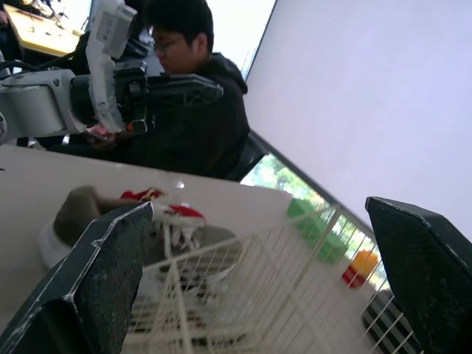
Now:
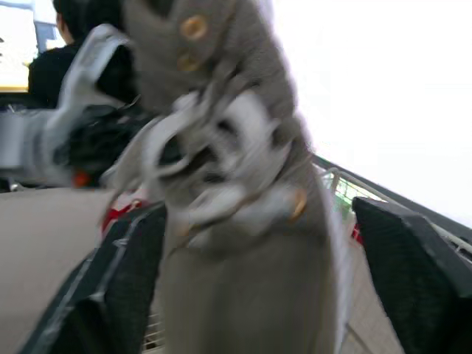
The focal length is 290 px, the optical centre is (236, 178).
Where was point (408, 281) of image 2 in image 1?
on the gripper
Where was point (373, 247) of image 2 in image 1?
on the gripper
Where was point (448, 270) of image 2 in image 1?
on the gripper
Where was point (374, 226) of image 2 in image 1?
on the gripper
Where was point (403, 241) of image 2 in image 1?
on the gripper
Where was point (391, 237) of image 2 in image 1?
on the gripper
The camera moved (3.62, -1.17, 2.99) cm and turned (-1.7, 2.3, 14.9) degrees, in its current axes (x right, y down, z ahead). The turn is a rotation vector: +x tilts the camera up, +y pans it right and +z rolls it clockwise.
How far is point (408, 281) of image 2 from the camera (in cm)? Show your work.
In image 1: it moves with the camera, so can't triangulate
Depth ≈ 7.0 cm
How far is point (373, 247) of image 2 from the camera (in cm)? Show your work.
In image 1: it moves with the camera, so can't triangulate
Depth ≈ 8.8 cm
